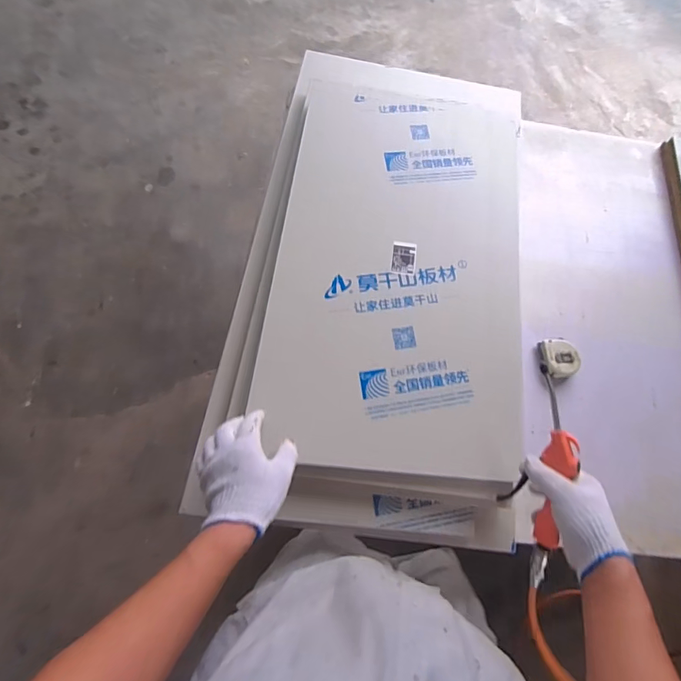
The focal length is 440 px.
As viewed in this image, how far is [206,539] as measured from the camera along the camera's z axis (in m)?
0.490

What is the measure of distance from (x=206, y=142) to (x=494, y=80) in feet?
4.199

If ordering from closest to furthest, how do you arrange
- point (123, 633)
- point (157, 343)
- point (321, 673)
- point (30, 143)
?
point (321, 673), point (123, 633), point (157, 343), point (30, 143)

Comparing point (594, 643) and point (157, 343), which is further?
point (157, 343)

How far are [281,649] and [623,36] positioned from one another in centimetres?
262.0

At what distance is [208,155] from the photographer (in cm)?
174.5

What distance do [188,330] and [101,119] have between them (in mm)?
1027

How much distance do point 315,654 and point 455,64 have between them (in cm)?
217.4

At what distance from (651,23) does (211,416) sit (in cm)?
251.6

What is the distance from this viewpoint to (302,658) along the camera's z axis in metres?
0.363

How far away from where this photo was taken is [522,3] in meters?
1.868

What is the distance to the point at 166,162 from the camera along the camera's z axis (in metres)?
1.758

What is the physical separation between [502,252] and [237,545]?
560mm

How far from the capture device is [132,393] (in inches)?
59.63

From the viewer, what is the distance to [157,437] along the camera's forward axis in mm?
1450

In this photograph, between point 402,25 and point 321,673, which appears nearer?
point 321,673

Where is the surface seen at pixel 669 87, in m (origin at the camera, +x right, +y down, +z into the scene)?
(1.516, -1.169, 1.737)

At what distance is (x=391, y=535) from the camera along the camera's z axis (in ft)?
2.093

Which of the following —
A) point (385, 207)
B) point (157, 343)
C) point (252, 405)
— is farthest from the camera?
point (157, 343)

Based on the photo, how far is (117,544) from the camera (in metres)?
1.376

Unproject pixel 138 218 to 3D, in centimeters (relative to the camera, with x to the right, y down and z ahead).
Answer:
(-71.7, -45.3, 166.3)

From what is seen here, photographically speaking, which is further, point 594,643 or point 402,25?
point 402,25

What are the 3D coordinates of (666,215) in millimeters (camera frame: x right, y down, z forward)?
(684, -261, 812)
